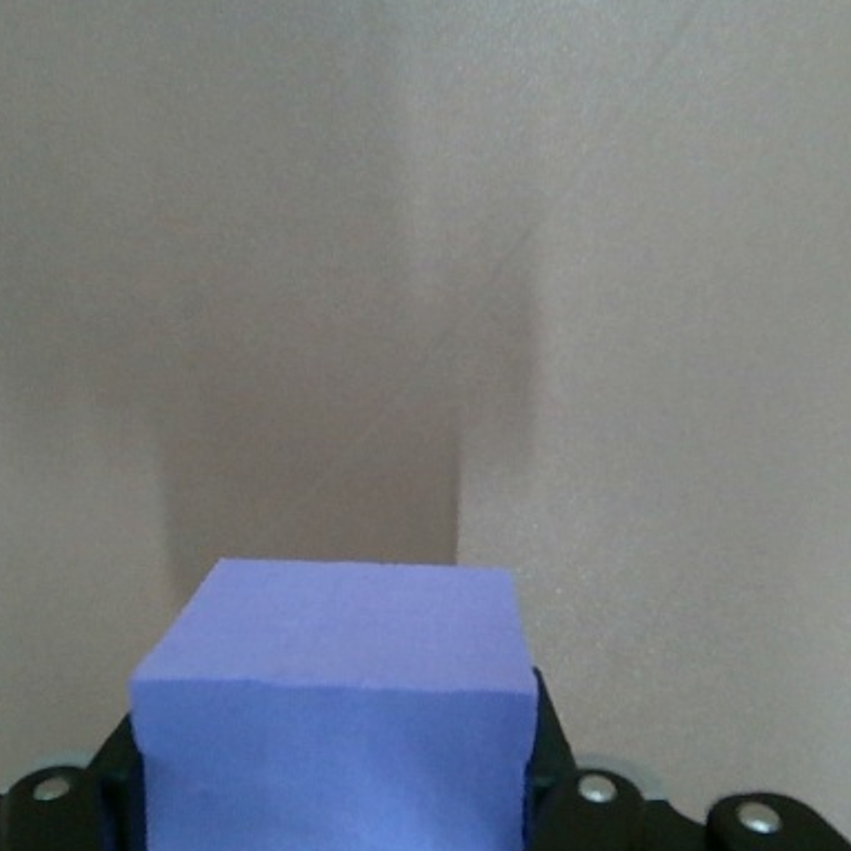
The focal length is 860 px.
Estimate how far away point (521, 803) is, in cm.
12.4
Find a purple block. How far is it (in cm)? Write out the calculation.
Pixel: (334, 714)
Endpoints: (141, 748), (529, 748)
Apparent size = 529 - 141 = 388 px
Real size ~ 5.7 cm
Distance = focal length * real size / apparent size = 860 * 5.7 / 388 = 12.6 cm
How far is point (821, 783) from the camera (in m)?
0.227
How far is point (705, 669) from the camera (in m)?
0.223
